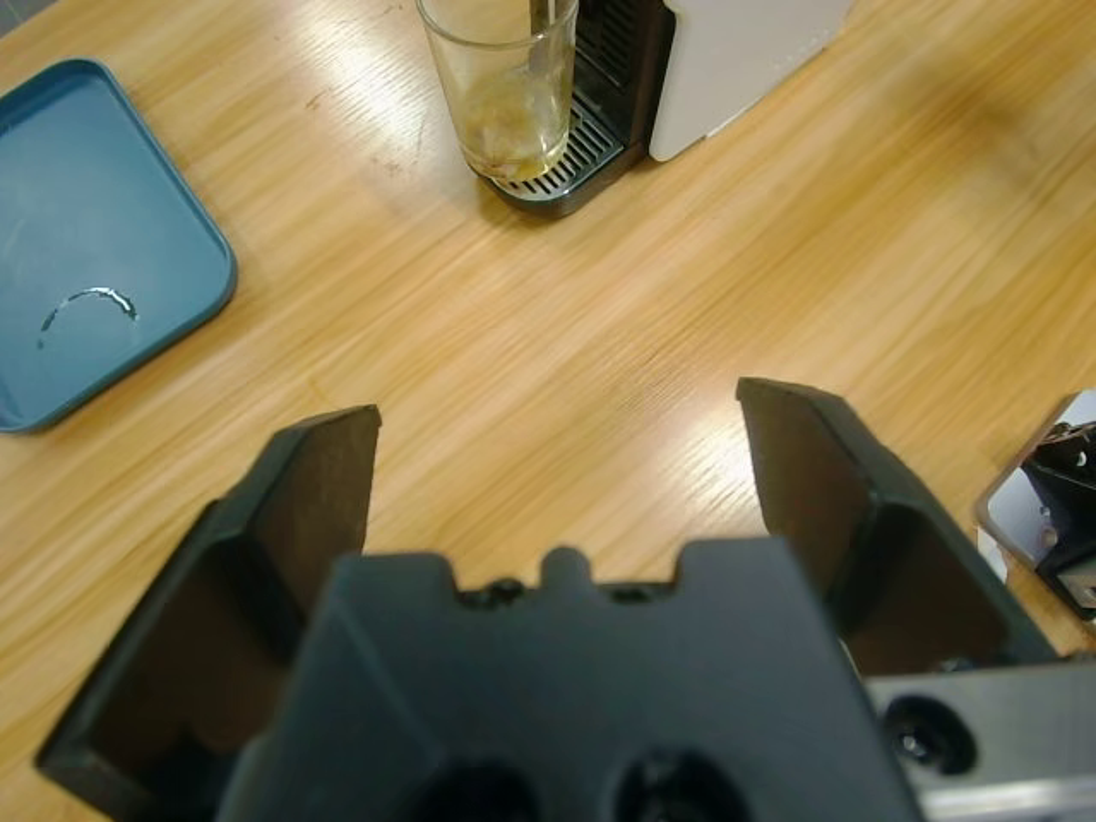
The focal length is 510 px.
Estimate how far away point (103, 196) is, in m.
0.314
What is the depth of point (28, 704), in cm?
25.0
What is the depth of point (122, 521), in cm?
27.3
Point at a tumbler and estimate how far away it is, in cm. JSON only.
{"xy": [500, 77], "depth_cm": 22.8}
